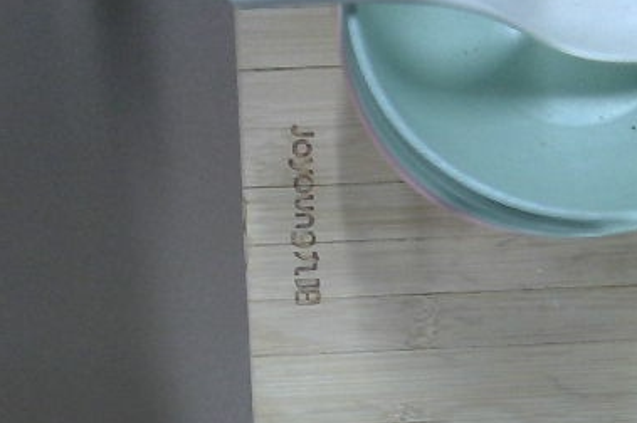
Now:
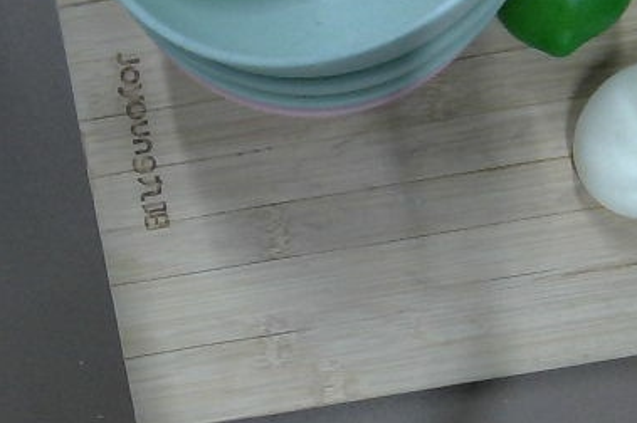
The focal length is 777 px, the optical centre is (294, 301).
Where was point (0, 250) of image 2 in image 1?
[135, 303]
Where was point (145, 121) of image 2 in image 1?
[311, 196]
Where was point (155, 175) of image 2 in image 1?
[313, 251]
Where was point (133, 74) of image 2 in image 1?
[305, 147]
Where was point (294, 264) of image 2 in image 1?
[440, 356]
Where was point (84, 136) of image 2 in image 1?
[246, 203]
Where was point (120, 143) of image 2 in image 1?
[281, 215]
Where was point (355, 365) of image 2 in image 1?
out of view
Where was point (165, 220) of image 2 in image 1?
[316, 297]
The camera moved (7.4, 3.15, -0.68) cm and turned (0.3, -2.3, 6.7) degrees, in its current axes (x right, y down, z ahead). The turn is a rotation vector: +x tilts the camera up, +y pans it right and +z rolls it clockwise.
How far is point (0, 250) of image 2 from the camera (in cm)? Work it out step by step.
In image 1: (135, 303)
Lens distortion: small
Corrected for the turn = (135, 303) rotated by (-0.3, 2.3, -6.7) degrees = (169, 324)
Shift in x = 169 - 0 = 169 px
Pixels from centre = 169 - 294 = -125 px
Depth = (focal length * move right - pixels from centre * move ahead) / shift = (777 * 7.4 - (-125) * (-0.68)) / 169 = (5749.8 - 85) / 169 = 5664.8 / 169 = 33.5 cm
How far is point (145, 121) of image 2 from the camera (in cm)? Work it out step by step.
In image 1: (311, 196)
Lens distortion: small
Corrected for the turn = (311, 196) rotated by (-0.3, 2.3, -6.7) degrees = (330, 197)
Shift in x = 330 - 145 = 185 px
Pixels from centre = 330 - 294 = 36 px
Depth = (focal length * move right - pixels from centre * move ahead) / shift = (777 * 7.4 - 36 * (-0.68)) / 185 = (5749.8 - (-24.48)) / 185 = 5774.28 / 185 = 31.2 cm
